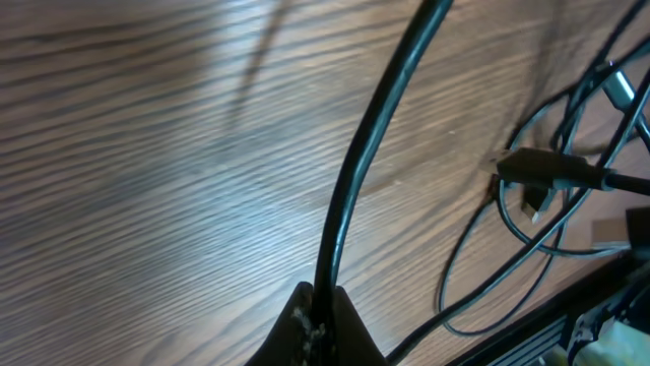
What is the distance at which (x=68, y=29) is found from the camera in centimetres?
10.5

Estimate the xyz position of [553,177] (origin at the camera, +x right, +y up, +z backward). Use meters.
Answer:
(0.124, 0.003, -0.179)

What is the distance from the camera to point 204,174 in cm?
14.4

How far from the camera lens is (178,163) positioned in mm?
137

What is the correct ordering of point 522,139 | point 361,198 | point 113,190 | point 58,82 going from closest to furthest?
point 58,82, point 113,190, point 361,198, point 522,139

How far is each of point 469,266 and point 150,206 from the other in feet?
0.753

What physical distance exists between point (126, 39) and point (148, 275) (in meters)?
0.103

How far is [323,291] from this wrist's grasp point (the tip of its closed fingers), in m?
0.013

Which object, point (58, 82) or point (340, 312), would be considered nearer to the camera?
point (340, 312)

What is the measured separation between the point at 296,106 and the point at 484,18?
10.7 cm

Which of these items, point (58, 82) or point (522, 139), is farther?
point (522, 139)

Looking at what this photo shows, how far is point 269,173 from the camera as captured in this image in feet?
0.513

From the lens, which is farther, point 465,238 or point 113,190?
point 465,238

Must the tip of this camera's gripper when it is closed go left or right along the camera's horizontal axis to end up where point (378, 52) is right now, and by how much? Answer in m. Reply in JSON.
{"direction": "right", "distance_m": 0.025}

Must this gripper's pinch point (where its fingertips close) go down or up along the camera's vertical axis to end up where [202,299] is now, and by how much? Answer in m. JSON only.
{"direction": "down", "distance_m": 0.027}

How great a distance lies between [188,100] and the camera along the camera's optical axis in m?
0.128

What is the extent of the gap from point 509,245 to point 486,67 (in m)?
0.158

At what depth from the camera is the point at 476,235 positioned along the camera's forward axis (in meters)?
0.244

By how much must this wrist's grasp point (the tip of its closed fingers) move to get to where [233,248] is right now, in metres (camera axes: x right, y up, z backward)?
(-0.046, 0.001, -0.071)

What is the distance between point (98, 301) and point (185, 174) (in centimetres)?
7.4

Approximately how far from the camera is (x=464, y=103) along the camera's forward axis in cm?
18.4

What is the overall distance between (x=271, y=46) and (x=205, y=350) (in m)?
0.169

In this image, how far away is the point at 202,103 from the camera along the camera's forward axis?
0.131 metres

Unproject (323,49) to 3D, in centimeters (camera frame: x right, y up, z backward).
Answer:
(-0.1, 5.7, -14.0)

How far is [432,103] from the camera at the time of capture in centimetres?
17.5

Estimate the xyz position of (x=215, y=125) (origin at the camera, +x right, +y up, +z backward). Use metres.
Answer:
(-0.046, 0.024, -0.137)

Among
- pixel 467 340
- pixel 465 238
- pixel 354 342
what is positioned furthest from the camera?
pixel 467 340
